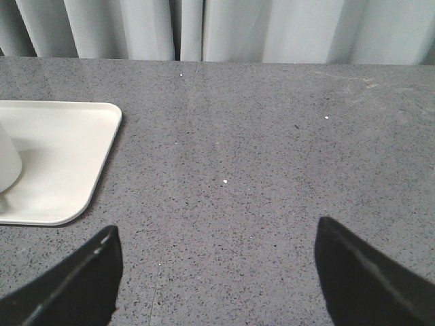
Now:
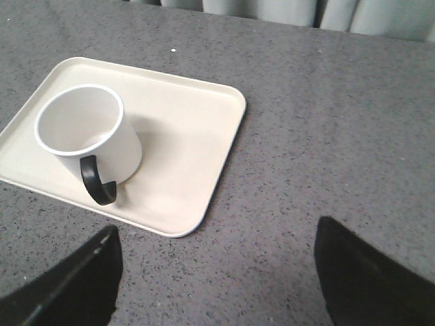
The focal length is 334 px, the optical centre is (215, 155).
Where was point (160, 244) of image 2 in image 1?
[47, 235]
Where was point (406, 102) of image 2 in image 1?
[248, 98]
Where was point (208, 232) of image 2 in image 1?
[95, 215]
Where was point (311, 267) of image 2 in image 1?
[191, 218]
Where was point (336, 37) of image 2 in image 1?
[193, 65]
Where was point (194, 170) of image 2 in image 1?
[78, 170]
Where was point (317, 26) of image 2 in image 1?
[178, 59]
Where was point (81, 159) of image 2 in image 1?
out of view
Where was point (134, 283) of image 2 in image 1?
[20, 274]
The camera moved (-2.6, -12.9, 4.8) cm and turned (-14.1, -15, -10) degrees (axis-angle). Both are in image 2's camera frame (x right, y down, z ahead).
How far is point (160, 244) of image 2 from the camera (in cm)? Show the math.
In image 1: (47, 235)
Lens distortion: small
Corrected for the turn = (47, 235) rotated by (14.1, 15, 10) degrees = (145, 128)
Shift in y = 128 - 244 = -116 px
Pixels from centre = 128 - 155 = -27 px
Depth = (focal length * move down - pixels from centre * move ahead) / shift = (334 * (-12.9) - (-27) * 4.8) / (-116) = (-4308.6 - (-129.6)) / (-116) = -4179 / (-116) = 36.0 cm
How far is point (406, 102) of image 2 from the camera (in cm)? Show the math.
In image 1: (248, 98)
Lens distortion: small
Corrected for the turn = (248, 98) rotated by (14.1, 15, 10) degrees = (366, 17)
Shift in y = 17 - 102 = -85 px
Pixels from centre = 17 - 155 = -138 px
Depth = (focal length * move down - pixels from centre * move ahead) / shift = (334 * (-12.9) - (-138) * 4.8) / (-85) = (-4308.6 - (-662.4)) / (-85) = -3646.2 / (-85) = 42.9 cm
